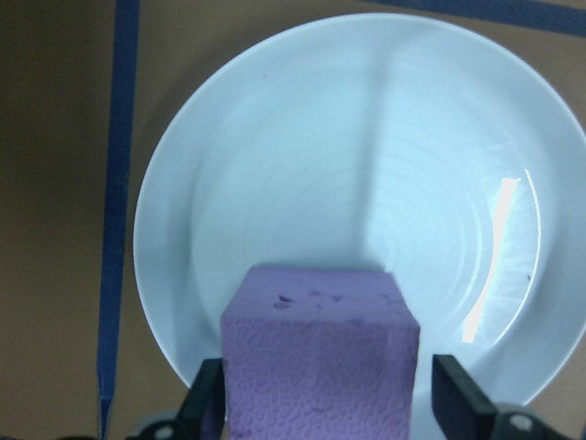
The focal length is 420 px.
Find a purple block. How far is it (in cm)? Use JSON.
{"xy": [320, 344], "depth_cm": 13.9}
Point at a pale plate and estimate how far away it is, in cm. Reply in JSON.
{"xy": [389, 142], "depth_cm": 17.7}
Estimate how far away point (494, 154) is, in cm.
17.7
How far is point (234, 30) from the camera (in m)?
0.17
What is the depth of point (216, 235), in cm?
18.8
